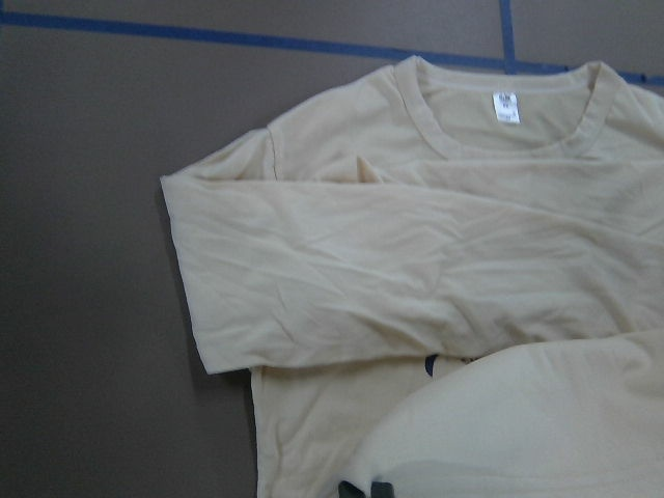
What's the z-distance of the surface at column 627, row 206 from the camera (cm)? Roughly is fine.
About 41 cm from the camera.
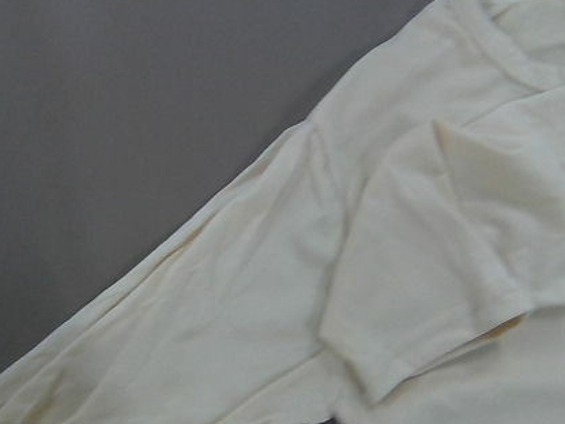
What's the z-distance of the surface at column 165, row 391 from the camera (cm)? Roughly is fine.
About 33 cm from the camera.
